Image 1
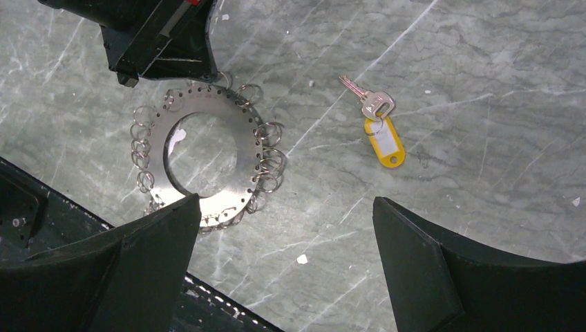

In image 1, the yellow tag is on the right.
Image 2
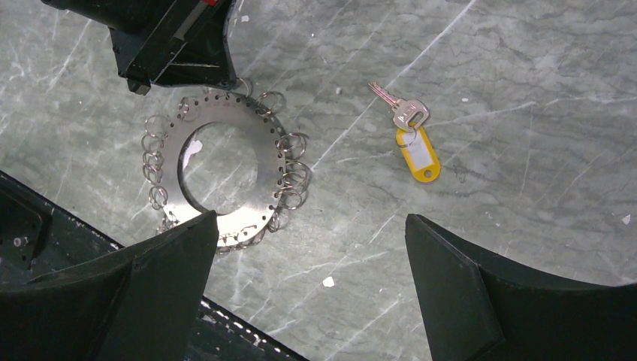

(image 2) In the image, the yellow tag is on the right.
